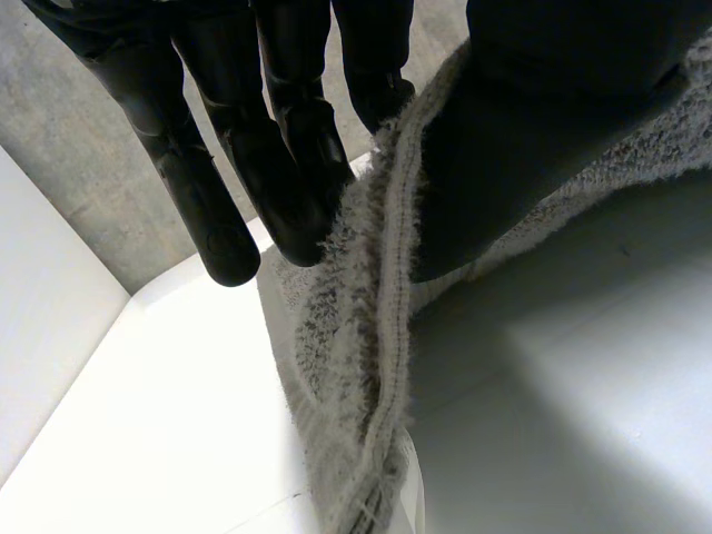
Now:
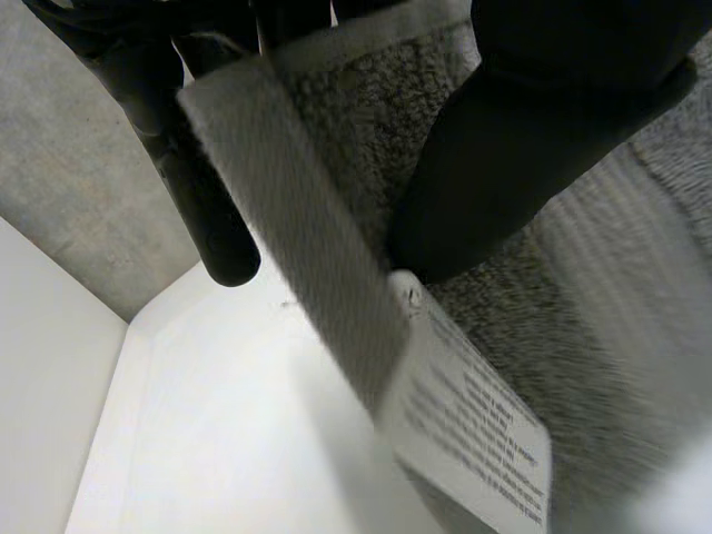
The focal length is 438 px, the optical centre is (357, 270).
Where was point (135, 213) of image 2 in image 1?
[154, 185]
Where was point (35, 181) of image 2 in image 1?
[60, 140]
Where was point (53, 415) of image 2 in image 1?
[22, 372]
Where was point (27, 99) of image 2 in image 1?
[64, 58]
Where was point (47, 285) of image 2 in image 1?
[53, 243]
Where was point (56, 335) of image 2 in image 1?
[49, 293]
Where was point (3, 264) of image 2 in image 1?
[12, 215]
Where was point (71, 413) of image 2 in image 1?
[43, 373]
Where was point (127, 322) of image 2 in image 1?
[130, 294]
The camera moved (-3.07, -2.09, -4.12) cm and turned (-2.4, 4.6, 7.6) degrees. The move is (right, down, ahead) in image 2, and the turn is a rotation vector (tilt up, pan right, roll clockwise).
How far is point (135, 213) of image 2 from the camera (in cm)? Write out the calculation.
Same point in image 1: (154, 185)
Lens distortion: small
With the camera's turn undone = (154, 185) rotated by (2.4, -4.6, -7.6) degrees = (96, 193)
Parallax in x = 96 - 135 = -39 px
Pixels from centre = 96 - 357 = -261 px
Depth = (focal length * move right - pixels from centre * move ahead) / parallax = (438 * (-3.07) - (-261) * (-4.12)) / (-39) = (-1344.66 - 1075.32) / (-39) = -2419.98 / (-39) = 62.1 cm
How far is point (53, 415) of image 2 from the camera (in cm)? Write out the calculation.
Same point in image 1: (22, 372)
Lens distortion: small
With the camera's turn undone = (22, 372) rotated by (2.4, -4.6, -7.6) degrees = (-16, 407)
Parallax in x = -16 - 53 = -69 px
Pixels from centre = -16 - 357 = -373 px
Depth = (focal length * move right - pixels from centre * move ahead) / parallax = (438 * (-3.07) - (-373) * (-4.12)) / (-69) = (-1344.66 - 1536.76) / (-69) = -2881.42 / (-69) = 41.8 cm
